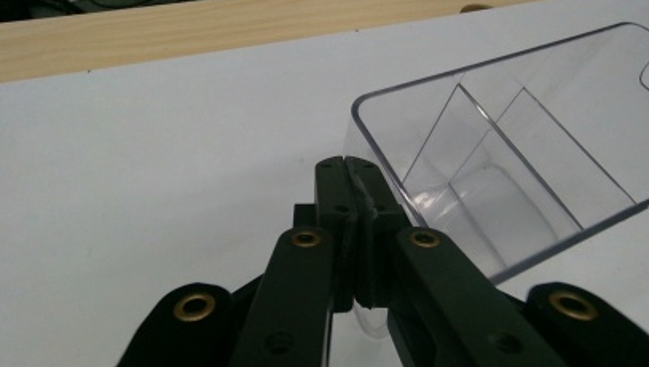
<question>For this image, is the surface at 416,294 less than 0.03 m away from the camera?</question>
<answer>No.</answer>
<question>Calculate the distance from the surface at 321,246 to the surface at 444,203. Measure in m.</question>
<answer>~0.149 m.</answer>
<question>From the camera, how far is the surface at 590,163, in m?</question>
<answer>~0.228 m.</answer>
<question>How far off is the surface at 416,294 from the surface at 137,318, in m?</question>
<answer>~0.148 m.</answer>
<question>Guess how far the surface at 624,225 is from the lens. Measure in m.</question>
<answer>~0.207 m.</answer>
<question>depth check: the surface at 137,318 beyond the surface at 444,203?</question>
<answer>No.</answer>
